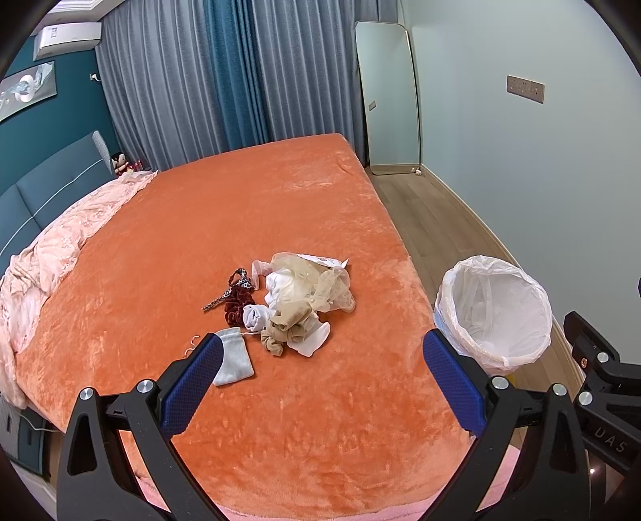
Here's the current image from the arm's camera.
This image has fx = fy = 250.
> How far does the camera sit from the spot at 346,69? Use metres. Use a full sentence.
The estimated depth of the spot at 346,69 from the camera is 1.543m.
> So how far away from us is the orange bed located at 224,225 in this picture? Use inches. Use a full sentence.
The orange bed located at 224,225 lies at roughly 29.3in from the camera.
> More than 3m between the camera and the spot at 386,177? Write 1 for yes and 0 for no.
0
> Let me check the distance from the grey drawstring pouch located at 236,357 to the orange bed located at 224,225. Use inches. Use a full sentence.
The straight-line distance between the grey drawstring pouch located at 236,357 and the orange bed located at 224,225 is 19.4in.
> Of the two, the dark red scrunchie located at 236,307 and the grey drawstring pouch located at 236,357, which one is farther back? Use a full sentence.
Of the dark red scrunchie located at 236,307 and the grey drawstring pouch located at 236,357, the one farther from the camera is the dark red scrunchie.
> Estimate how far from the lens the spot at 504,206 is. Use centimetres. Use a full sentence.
The spot at 504,206 sits 104.2cm from the camera.
